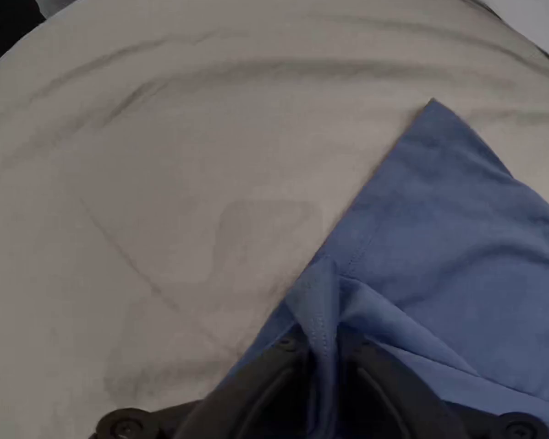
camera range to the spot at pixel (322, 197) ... 5 inches
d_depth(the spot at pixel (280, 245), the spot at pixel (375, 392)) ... 3 inches
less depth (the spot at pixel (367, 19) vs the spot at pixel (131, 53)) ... the spot at pixel (131, 53)
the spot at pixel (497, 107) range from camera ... 7 inches
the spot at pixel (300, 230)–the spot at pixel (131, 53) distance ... 9 inches
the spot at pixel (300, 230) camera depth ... 5 inches
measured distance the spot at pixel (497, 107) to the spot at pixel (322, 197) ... 9 inches
